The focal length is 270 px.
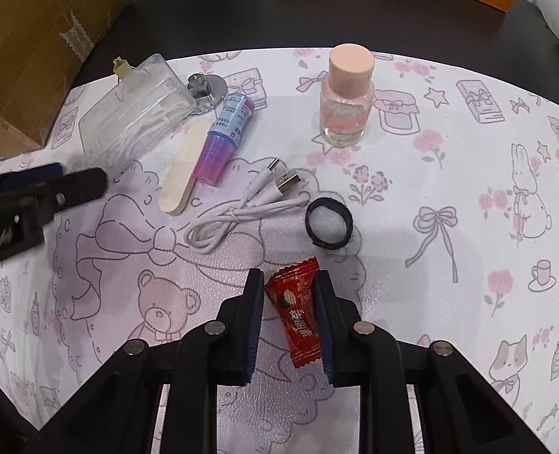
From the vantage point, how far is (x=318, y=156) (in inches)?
5.86

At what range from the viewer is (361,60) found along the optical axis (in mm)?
93

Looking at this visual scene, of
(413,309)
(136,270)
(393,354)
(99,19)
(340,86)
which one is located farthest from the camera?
(99,19)

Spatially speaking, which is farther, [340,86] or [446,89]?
[446,89]

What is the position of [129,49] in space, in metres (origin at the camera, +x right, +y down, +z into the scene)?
(-0.163, -0.185, 0.202)

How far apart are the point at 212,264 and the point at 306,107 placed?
11.3 cm

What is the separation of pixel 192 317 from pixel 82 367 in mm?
115

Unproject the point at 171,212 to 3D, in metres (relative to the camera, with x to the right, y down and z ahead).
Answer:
(-0.063, -0.008, 0.145)

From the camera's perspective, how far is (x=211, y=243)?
145 mm

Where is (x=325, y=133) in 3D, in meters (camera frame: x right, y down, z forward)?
(0.027, -0.054, 0.145)

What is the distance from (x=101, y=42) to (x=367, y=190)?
0.360 m

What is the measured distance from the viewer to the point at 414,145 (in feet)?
0.470

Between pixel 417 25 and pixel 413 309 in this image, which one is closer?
pixel 413 309

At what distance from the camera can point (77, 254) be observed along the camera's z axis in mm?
156

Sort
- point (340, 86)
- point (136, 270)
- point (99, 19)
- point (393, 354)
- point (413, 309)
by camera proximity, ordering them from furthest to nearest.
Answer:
point (99, 19), point (136, 270), point (413, 309), point (340, 86), point (393, 354)

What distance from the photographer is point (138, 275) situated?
0.147 meters

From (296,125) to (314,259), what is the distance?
8.3 centimetres

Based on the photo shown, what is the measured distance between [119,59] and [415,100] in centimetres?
23.0

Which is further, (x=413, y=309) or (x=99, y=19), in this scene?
(x=99, y=19)

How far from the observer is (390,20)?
171mm

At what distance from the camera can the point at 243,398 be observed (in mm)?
125

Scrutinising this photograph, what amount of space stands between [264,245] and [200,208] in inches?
1.75

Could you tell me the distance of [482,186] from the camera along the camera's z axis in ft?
0.433
